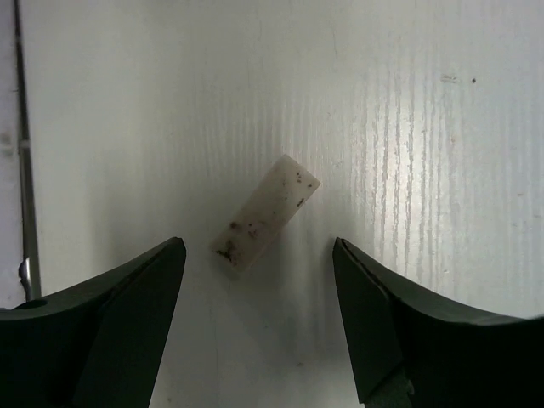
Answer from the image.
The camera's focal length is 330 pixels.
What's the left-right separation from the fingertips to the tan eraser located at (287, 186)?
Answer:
13 millimeters to the right.
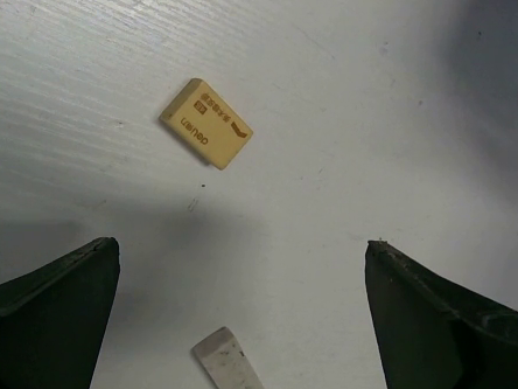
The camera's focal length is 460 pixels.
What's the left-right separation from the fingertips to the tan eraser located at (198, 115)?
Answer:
18 millimeters to the left.
